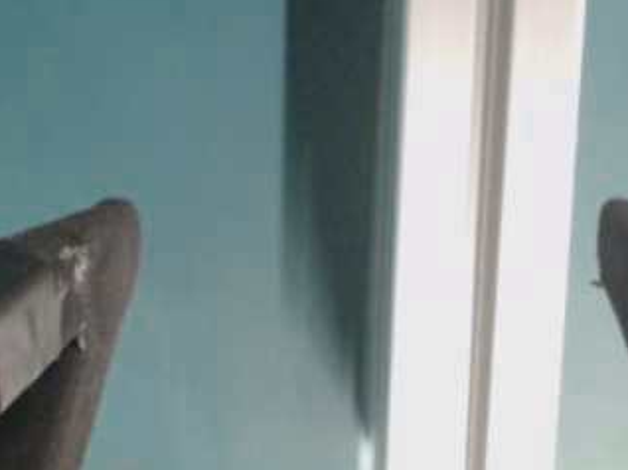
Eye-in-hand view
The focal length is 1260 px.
(1) From this vantage point, how far off is pixel 441,156?
[A] 22.2 centimetres
[B] 10.9 centimetres
Solution: A
(2) Tell me the distance from the camera to pixel 216,78.
[A] 52.0 centimetres
[B] 27.5 centimetres
[C] 14.6 centimetres
Solution: B
(3) Looking at this photo, what's the depth of pixel 439,70?
[A] 21.9 centimetres
[B] 10.1 centimetres
Solution: A
(4) how about pixel 496,281, is it farther than 36 centimetres from the camera
[A] No
[B] Yes
Solution: A
(5) If you stretched a string from pixel 249,322 straight to pixel 575,293, how long would it be?
[A] 7.5 centimetres
[B] 3.8 centimetres
Solution: A
